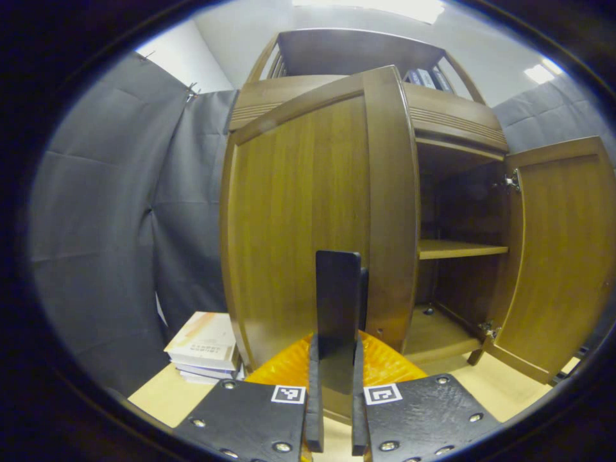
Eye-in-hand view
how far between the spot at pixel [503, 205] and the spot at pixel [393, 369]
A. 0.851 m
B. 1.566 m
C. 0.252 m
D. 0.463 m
D. 0.463 m
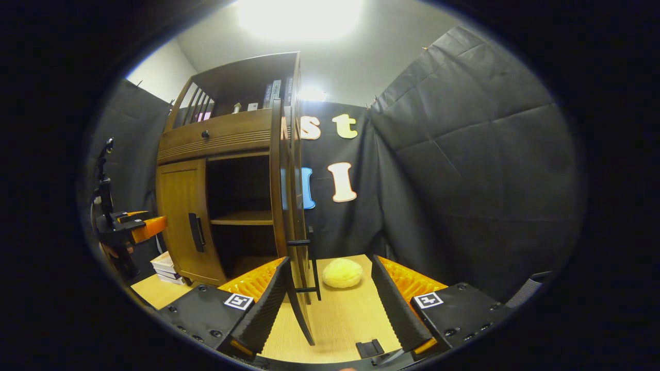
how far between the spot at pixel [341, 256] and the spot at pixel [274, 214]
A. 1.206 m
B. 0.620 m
A. 1.206 m
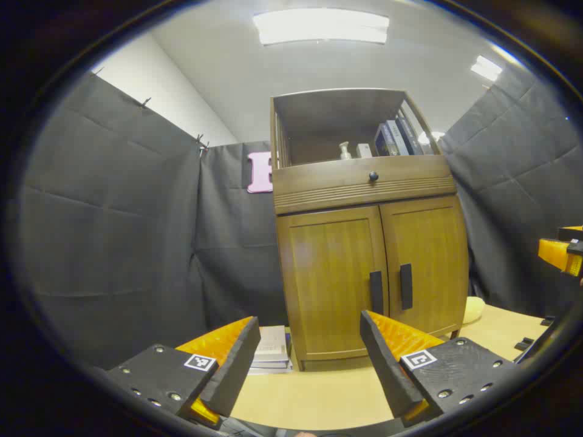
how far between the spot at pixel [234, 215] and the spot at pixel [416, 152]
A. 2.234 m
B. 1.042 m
B. 1.042 m
